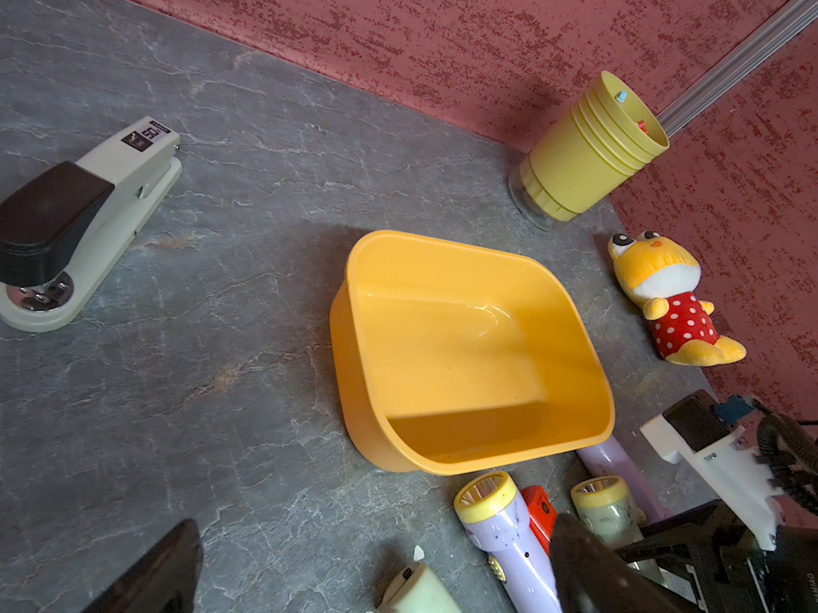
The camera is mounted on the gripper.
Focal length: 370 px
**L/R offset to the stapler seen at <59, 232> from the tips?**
15.0 cm left.

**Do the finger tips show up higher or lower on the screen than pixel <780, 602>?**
Higher.

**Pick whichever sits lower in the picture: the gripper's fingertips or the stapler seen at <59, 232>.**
The gripper's fingertips.

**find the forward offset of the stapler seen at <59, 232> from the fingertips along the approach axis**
Approx. 11.4 cm.

